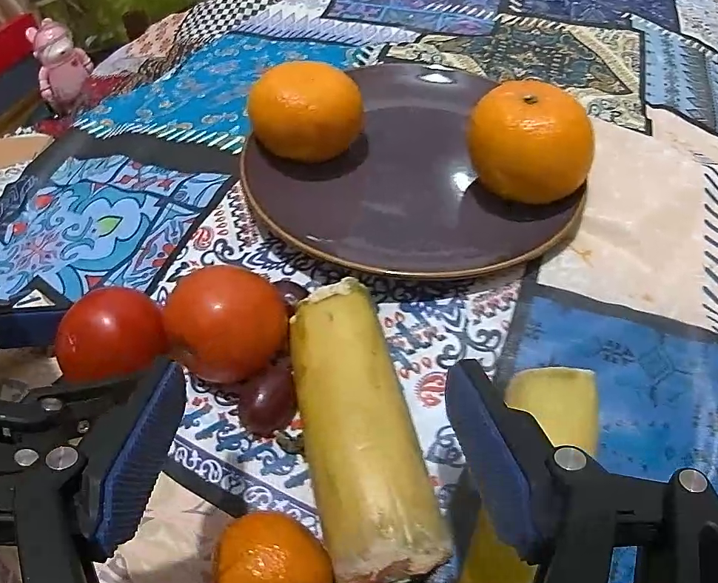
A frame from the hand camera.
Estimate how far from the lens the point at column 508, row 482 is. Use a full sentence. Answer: The point at column 508, row 482 lies at roughly 8.0 cm from the camera.
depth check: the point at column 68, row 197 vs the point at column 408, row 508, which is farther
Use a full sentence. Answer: Between the point at column 68, row 197 and the point at column 408, row 508, the greater distance from the camera belongs to the point at column 68, row 197.
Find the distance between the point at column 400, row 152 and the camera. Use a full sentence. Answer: In this image, the depth of the point at column 400, row 152 is roughly 26.3 cm.
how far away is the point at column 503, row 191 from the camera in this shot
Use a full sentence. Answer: Relative to the camera, the point at column 503, row 191 sits at a depth of 21.7 cm.
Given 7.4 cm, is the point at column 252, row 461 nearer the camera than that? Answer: No.
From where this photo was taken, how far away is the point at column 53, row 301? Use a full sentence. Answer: From the lens, the point at column 53, row 301 is about 20.3 cm away.
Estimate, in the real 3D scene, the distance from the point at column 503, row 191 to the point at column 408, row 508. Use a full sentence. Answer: The actual distance between the point at column 503, row 191 and the point at column 408, row 508 is close to 15.6 cm.
